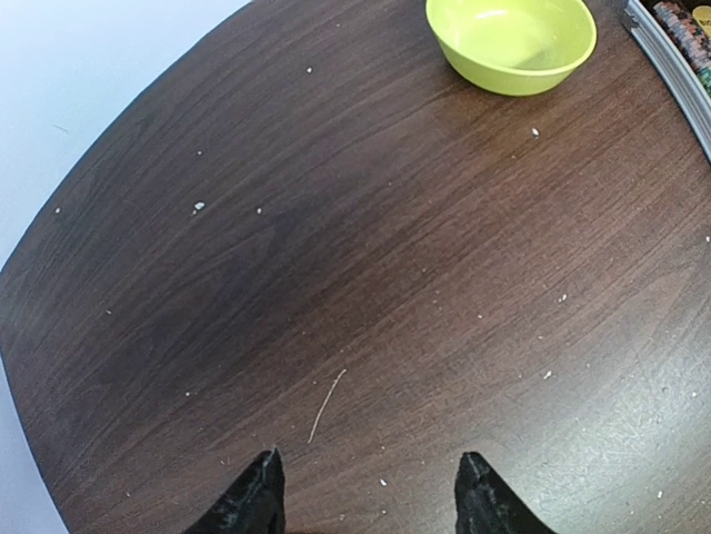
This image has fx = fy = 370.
From the wrist camera view, how far is the green bowl at pixel (512, 39) from the fingertips? A rough figure will do. Tell me briefly.
About 29 cm.
